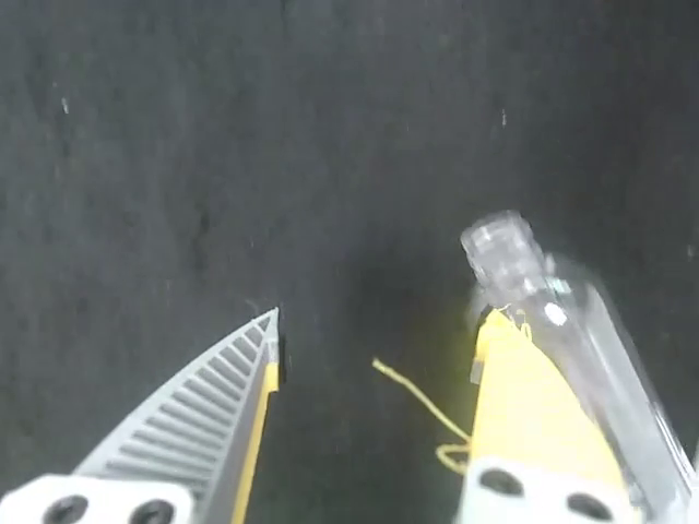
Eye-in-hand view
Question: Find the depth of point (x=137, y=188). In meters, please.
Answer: It's 0.154 meters away.

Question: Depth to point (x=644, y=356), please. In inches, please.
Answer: 6.7 inches from the camera.

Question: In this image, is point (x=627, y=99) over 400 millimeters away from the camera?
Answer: No

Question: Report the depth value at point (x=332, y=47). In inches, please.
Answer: 5.8 inches.

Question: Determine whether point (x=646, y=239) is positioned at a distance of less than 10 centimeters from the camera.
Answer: No

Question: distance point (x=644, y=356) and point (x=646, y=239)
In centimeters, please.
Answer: Straight line: 4.1 centimeters.

